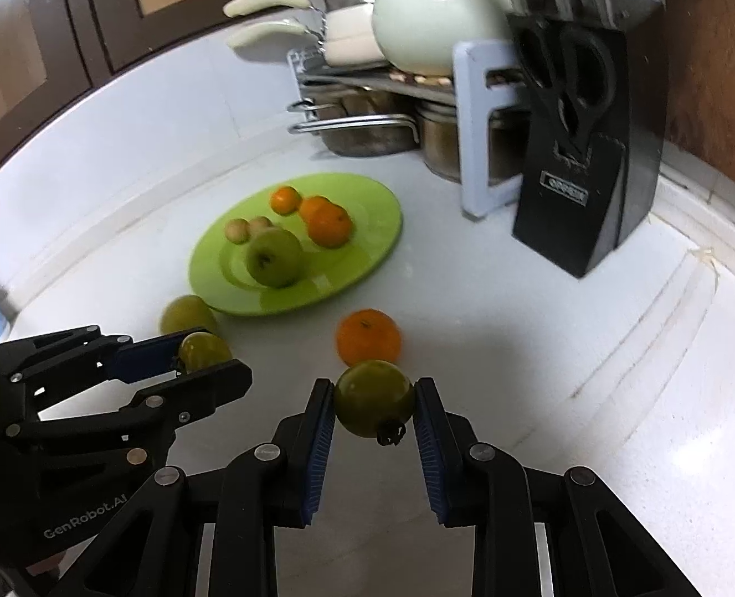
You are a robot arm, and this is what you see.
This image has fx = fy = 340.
- Please tell me the depth of point (546,391) as seen from the camera. Measure in meters. Number only.
= 0.191
- Can you tell how far point (592,314) is from the camera, in meters? Number only.
= 0.221
- Which object lies further away from the lens, point (365,12) or point (481,17)?
= point (365,12)
- Find the depth of point (175,145). Measure in meters. Number only.
= 0.476
- At what distance from the camera does point (126,138) appear, in meters? Number only.
= 0.418
- Using depth, how far is point (365,12) from point (592,314), in meters? Number only.
= 0.422
